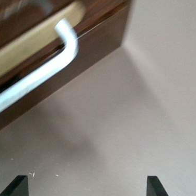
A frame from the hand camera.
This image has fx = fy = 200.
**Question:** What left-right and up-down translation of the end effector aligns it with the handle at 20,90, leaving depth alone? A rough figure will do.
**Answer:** 0.05 m to the left; 0.08 m up

